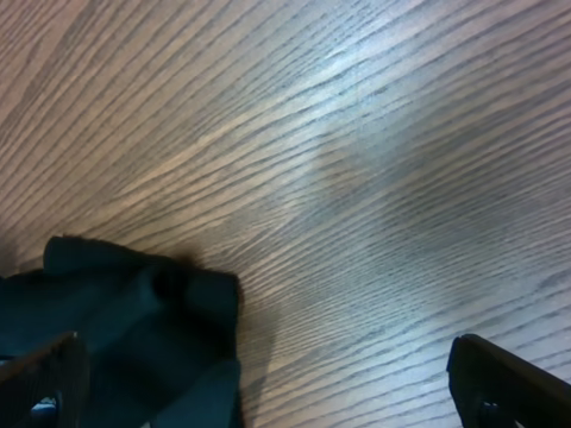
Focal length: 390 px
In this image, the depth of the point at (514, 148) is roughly 204 mm.
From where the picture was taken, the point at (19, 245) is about 321 mm away.
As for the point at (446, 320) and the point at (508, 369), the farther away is the point at (446, 320).
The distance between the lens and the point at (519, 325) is 229 mm.
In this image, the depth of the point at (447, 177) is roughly 217 mm.
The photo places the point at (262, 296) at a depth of 269 mm.
